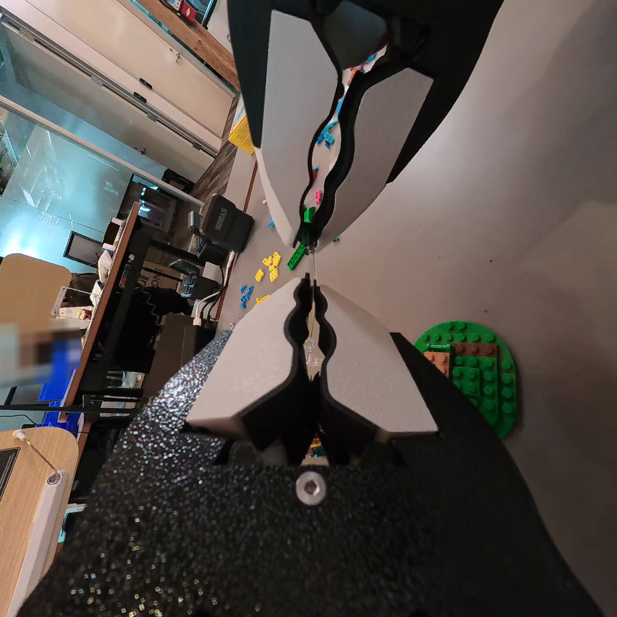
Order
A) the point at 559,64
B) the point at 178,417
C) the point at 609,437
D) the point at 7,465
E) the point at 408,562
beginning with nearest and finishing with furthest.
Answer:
the point at 408,562
the point at 178,417
the point at 609,437
the point at 559,64
the point at 7,465

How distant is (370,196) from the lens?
0.424ft

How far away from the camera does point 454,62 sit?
0.097m

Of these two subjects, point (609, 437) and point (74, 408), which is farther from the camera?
point (74, 408)

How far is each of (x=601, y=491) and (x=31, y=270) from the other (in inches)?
71.46

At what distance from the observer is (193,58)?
4.028m

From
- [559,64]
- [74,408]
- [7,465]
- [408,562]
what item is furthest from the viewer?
[74,408]

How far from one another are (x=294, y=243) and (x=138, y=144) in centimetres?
551.5

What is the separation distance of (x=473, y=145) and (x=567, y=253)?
4.63 inches

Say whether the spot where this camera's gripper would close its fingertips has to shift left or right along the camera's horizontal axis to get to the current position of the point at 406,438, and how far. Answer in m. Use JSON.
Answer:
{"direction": "right", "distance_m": 0.023}

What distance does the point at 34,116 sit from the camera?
2805 mm

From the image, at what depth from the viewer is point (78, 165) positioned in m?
3.117

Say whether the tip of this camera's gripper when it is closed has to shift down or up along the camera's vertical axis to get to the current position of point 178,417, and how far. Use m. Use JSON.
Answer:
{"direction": "down", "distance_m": 0.037}

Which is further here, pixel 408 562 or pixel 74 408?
pixel 74 408

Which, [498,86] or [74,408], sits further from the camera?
[74,408]

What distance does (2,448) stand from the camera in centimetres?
32.6

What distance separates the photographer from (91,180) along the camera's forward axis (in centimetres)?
318.3

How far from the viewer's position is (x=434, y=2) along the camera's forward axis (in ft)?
0.275

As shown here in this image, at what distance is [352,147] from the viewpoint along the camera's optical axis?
0.375ft

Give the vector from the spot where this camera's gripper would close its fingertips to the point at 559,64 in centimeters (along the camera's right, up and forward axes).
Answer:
(17.3, 15.9, 3.6)

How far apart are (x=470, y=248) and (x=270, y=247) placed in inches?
11.85

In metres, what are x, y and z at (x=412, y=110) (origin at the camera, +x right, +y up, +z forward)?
(0.043, 0.081, 0.106)

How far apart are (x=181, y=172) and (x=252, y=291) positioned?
17.601 ft

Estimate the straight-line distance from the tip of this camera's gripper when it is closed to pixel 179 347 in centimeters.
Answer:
50.2

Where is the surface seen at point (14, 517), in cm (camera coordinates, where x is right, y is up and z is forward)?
(-33.0, -23.5, 29.1)

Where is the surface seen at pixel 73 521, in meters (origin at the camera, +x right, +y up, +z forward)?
(-1.241, -1.126, 1.367)

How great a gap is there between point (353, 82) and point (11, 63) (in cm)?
530.0
